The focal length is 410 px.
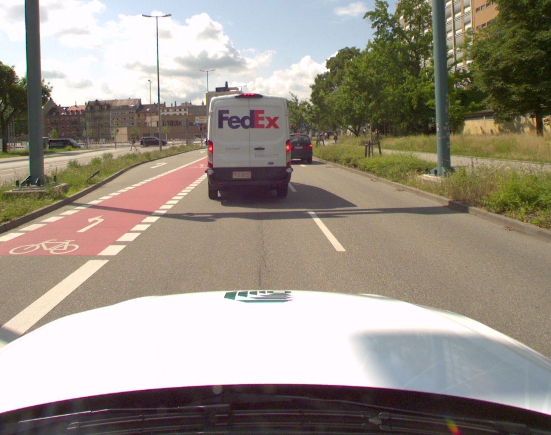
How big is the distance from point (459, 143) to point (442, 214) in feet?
54.4

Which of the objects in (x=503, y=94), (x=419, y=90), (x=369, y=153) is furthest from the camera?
(x=419, y=90)

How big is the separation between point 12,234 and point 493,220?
8016 mm

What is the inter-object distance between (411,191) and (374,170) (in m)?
3.42

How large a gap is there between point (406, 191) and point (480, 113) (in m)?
39.3

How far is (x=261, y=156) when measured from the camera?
9.24 meters

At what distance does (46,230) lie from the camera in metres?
6.74

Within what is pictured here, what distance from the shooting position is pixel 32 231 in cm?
669

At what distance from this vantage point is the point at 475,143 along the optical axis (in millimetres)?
22835

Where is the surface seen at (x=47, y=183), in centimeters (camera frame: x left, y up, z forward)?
(575, 83, 998)

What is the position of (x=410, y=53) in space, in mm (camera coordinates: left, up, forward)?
(-13570, 16370, 39925)

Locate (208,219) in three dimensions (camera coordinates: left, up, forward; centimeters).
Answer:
(127, -2, 762)

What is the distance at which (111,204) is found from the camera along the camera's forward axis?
31.2 feet

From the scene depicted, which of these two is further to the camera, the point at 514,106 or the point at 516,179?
the point at 514,106

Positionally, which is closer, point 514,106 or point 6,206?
point 6,206

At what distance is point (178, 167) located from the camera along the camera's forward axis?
21205 millimetres

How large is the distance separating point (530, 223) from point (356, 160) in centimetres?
1236

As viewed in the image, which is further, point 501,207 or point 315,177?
point 315,177

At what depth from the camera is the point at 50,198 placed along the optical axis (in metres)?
9.20

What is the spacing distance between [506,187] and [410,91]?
98.9 feet

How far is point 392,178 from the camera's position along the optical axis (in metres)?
13.0

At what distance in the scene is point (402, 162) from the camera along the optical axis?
539 inches

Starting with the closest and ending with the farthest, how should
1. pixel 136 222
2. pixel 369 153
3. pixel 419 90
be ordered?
pixel 136 222 < pixel 369 153 < pixel 419 90
